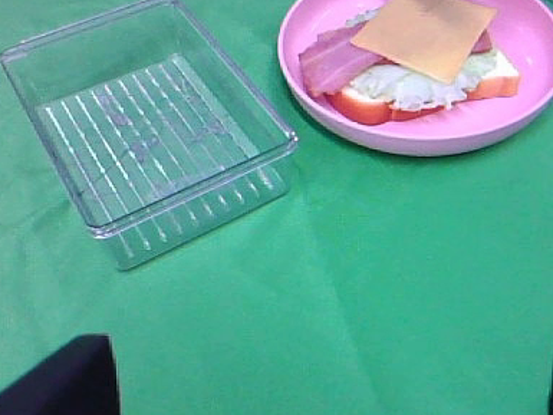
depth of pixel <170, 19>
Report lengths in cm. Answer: 54.3 cm.
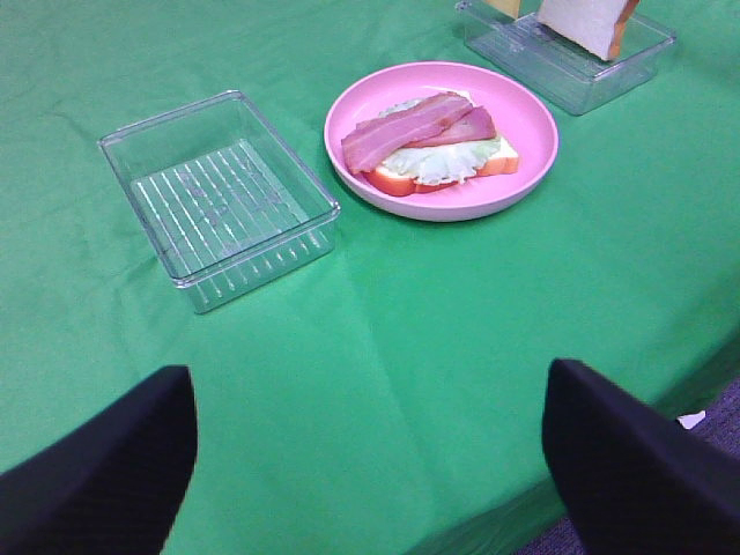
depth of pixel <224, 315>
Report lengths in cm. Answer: 42.8 cm.
